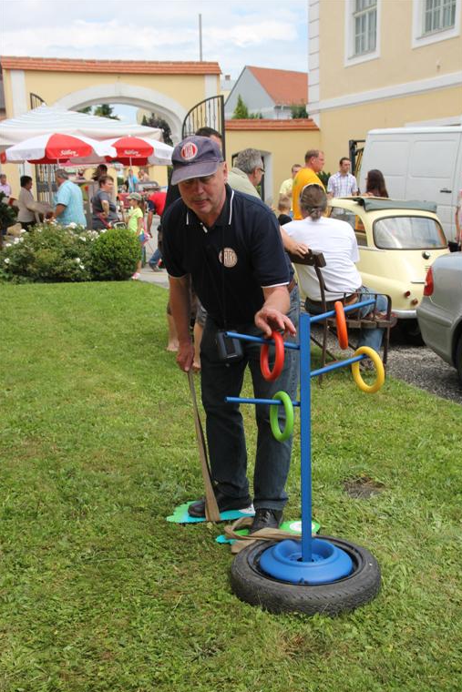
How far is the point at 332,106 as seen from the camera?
22.8m

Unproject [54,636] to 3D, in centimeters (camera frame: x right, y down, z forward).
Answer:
(-66, 109, 293)

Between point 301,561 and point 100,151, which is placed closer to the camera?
point 301,561

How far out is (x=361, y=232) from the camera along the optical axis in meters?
9.21

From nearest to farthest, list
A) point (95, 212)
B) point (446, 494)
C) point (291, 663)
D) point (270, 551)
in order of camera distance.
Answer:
point (291, 663)
point (270, 551)
point (446, 494)
point (95, 212)

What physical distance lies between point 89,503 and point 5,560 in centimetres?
68

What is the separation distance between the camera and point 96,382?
656 cm

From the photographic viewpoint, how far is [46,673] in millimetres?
2721

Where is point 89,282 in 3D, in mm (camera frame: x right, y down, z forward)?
(-2266, -1016, 12572)

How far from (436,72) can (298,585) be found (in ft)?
57.2

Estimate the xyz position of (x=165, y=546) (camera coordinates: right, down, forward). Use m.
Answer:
(-0.30, 0.93, 3.63)

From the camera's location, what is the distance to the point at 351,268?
6.81 metres

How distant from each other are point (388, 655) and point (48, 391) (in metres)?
4.13

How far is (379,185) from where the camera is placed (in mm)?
12452

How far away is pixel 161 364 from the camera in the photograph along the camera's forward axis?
23.5 feet

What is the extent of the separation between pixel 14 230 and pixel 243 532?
1575 cm

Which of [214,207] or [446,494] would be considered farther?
[446,494]

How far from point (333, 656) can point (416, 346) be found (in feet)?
20.3

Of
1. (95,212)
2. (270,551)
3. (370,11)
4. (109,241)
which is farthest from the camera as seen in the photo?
(370,11)

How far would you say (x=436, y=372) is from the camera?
7.35 meters

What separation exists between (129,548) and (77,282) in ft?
30.9

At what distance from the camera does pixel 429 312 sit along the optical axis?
6.77m

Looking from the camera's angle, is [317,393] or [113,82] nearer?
[317,393]
